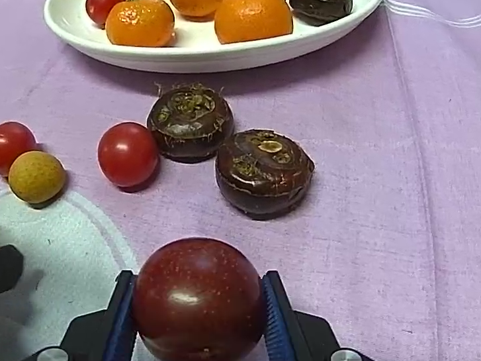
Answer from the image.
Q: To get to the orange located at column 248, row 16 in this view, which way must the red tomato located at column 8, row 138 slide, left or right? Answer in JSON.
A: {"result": "right"}
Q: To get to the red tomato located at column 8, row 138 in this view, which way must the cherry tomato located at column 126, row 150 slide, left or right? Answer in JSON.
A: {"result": "left"}
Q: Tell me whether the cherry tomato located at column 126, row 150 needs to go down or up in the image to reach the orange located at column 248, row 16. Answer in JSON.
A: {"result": "up"}
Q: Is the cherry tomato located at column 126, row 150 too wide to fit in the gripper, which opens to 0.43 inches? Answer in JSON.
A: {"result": true}
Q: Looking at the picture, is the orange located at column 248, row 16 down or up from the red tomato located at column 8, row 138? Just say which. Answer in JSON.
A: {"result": "up"}
